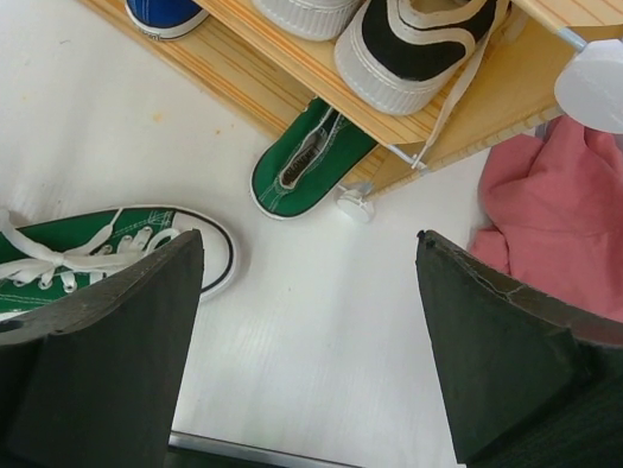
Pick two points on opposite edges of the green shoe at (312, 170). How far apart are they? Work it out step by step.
Actual size ≈ 6.4 cm
Edges: (279, 140), (332, 188)
Size in pixels = √((332 - 279)² + (188 - 140)²) = 72 px
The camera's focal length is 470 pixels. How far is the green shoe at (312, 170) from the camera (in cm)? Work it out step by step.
Distance = focal length · actual size / size in pixels = 470 · 6.4 / 72 = 41.8 cm
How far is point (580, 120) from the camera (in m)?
0.169
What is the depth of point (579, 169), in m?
0.494
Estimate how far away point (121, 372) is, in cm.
8.5
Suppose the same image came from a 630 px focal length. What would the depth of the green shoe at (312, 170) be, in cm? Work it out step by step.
Distance = focal length · actual size / size in pixels = 630 · 6.4 / 72 = 56.0 cm
